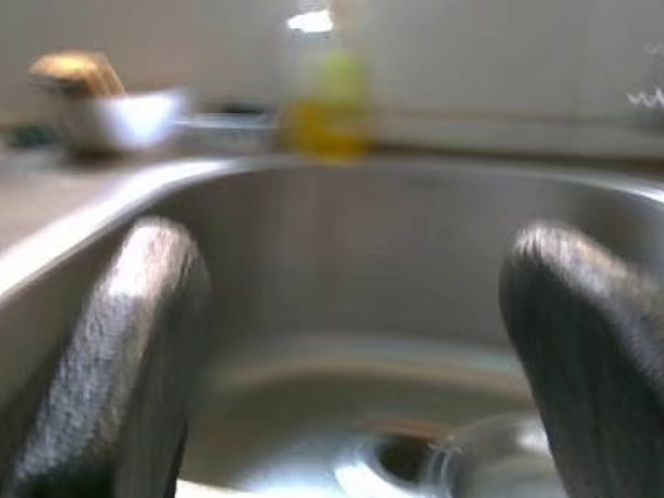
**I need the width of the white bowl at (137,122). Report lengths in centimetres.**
5.3 cm or so.

